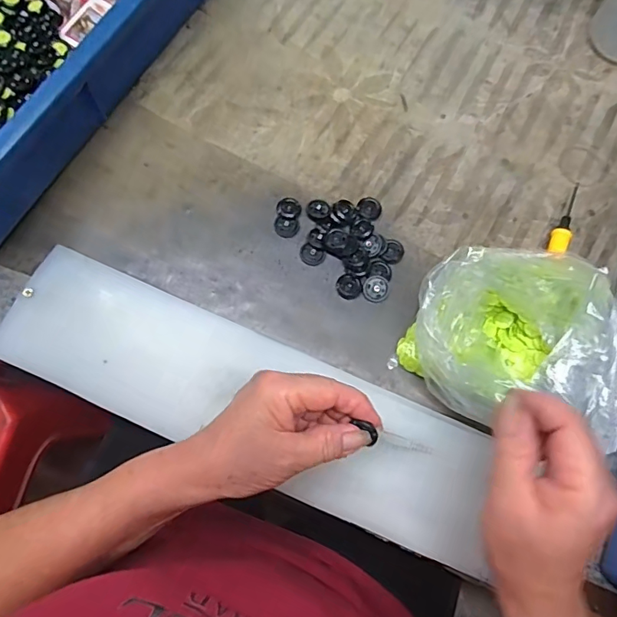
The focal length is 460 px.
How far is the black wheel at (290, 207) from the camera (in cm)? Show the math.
Edge pixels: (275, 208), (302, 208)
Real size ≈ 2.1 cm
Size in the image = 302 - 275 = 27 px
Distance from the camera = focal length * real size / size in the image = 460 * 2.1 / 27 = 35.8 cm
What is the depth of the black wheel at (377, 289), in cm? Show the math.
Edge pixels: (375, 275), (375, 303)
Real size ≈ 2.1 cm
Size in the image = 303 - 275 = 28 px
Distance from the camera = focal length * real size / size in the image = 460 * 2.1 / 28 = 34.5 cm
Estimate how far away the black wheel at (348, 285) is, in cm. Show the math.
Edge pixels: (335, 286), (362, 286)
Real size ≈ 2.1 cm
Size in the image = 362 - 335 = 27 px
Distance from the camera = focal length * real size / size in the image = 460 * 2.1 / 27 = 35.8 cm
